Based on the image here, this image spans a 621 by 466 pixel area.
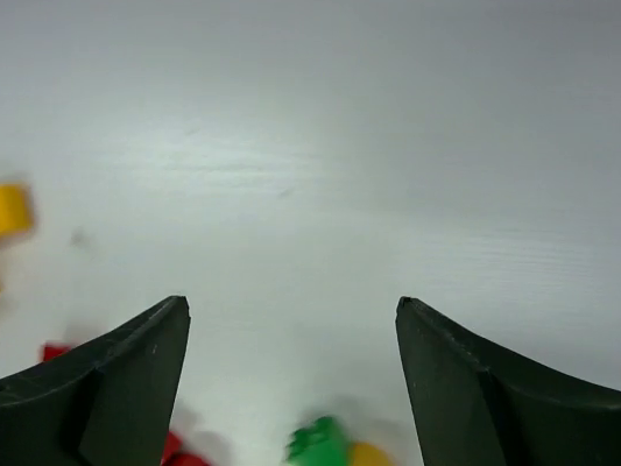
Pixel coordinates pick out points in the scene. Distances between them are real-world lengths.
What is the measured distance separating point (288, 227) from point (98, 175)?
0.430 ft

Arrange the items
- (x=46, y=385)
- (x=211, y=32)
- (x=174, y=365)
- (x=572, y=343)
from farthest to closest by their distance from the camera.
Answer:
(x=211, y=32), (x=572, y=343), (x=174, y=365), (x=46, y=385)

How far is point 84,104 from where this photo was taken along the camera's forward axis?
29.7 cm

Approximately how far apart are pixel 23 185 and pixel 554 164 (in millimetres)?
334

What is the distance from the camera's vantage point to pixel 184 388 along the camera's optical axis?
0.940ft

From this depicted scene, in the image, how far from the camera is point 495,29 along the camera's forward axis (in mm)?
271

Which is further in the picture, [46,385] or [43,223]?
[43,223]

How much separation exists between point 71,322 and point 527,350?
0.933ft

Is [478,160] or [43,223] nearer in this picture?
[478,160]

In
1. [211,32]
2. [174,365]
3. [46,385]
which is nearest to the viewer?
[46,385]

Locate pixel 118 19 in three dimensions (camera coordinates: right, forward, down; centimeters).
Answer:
(-12.6, 29.6, -14.0)

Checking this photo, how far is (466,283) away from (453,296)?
1.0 cm

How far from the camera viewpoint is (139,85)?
0.29 m

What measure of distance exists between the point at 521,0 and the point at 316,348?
23.6 centimetres

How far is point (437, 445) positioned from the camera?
107 mm

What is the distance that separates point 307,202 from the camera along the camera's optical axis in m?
0.28

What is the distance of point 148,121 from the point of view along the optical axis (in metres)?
0.29

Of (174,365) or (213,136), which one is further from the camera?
(213,136)

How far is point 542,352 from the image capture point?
265 millimetres

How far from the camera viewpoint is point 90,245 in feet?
0.97

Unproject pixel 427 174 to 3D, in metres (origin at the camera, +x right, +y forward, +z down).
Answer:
(0.068, 0.273, -0.034)

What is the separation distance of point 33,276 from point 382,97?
0.840 ft

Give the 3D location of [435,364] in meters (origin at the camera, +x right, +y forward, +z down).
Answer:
(0.029, 0.108, 0.031)
